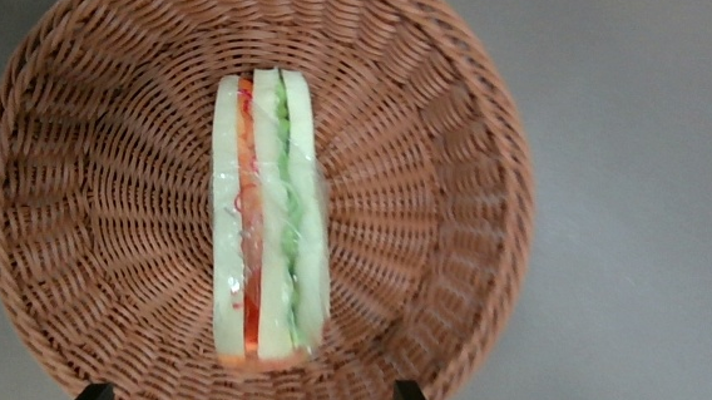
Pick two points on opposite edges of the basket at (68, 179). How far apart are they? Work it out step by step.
Real size ≈ 29.2 cm
Opposite edges: (19, 335), (487, 59)
Size in the image = √((487 − 19)² + (335 − 59)²) = 543 px
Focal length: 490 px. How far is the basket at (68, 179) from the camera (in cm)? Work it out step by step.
Distance = focal length × real size ÷ size in the image = 490 × 29.2 ÷ 543 = 26.3 cm
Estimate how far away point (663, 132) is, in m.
0.303
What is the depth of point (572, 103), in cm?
29.9
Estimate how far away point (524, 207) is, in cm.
25.1
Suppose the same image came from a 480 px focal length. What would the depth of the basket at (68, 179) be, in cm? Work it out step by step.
Distance = focal length × real size ÷ size in the image = 480 × 29.2 ÷ 543 = 25.8 cm
